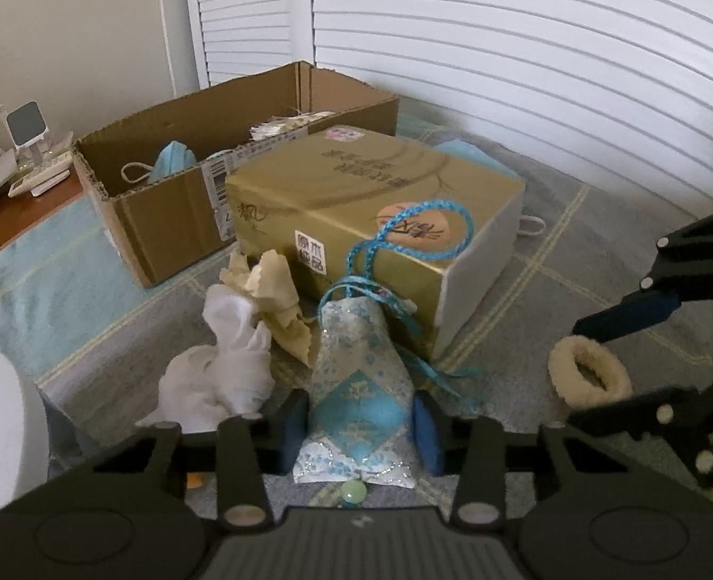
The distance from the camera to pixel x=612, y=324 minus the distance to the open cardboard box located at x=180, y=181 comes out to -3.1 cm.
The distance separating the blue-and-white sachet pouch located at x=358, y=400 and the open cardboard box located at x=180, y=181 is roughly 15.0 cm.
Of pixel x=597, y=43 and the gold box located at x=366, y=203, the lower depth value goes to the gold box located at x=366, y=203.
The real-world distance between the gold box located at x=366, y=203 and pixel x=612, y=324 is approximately 13.2 cm.
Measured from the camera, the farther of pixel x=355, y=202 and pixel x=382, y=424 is pixel x=355, y=202.
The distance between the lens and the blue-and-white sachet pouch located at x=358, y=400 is 13.8 cm.
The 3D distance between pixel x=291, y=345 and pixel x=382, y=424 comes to 6.5 cm.
